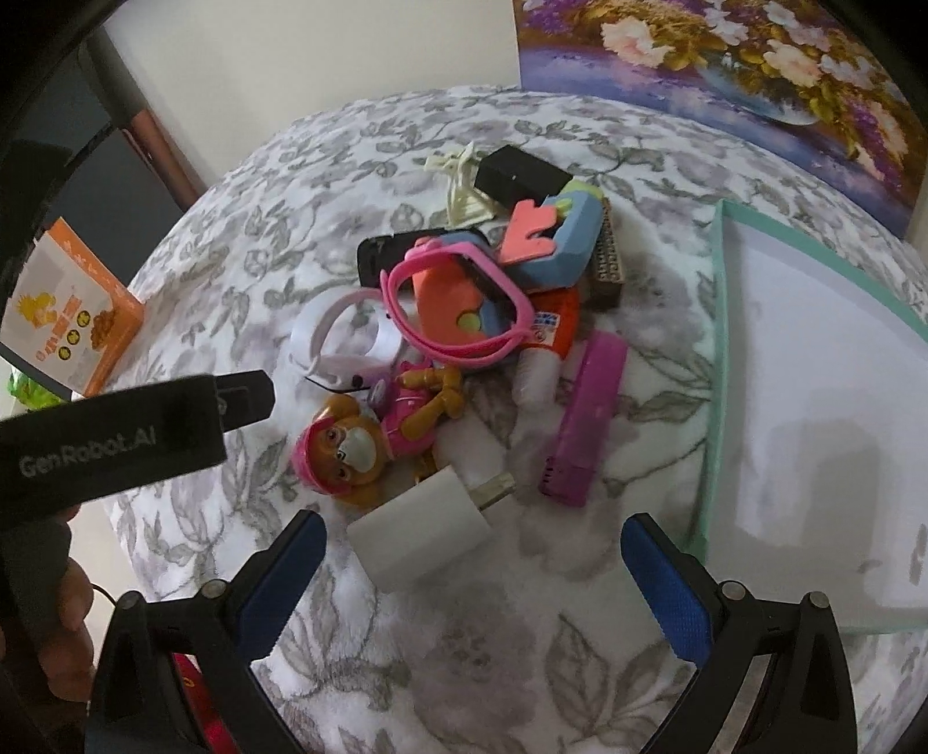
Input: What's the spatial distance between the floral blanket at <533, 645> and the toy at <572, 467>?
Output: 7.5 centimetres
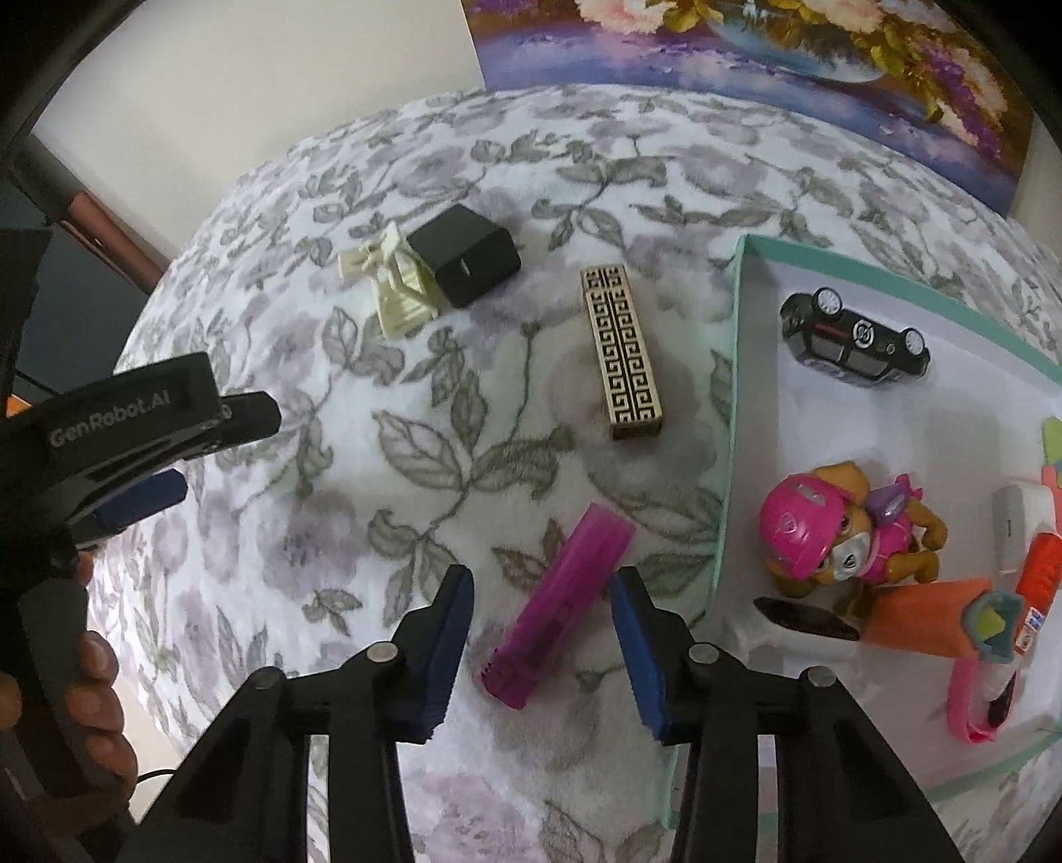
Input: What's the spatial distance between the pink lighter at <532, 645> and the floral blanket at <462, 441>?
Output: 8.9 centimetres
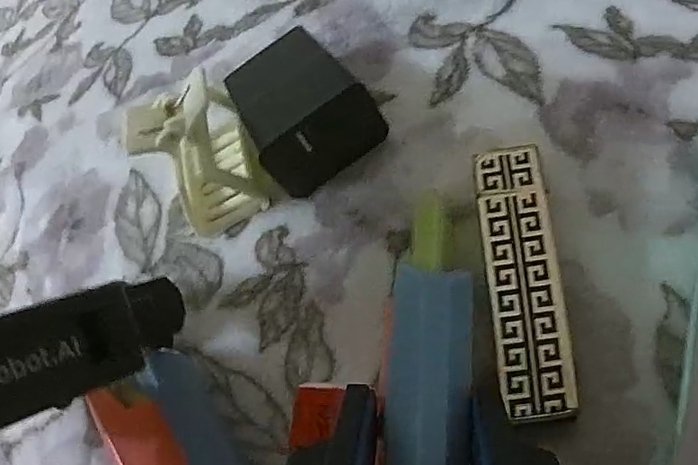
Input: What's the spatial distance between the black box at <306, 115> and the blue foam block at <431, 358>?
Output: 9.5 centimetres
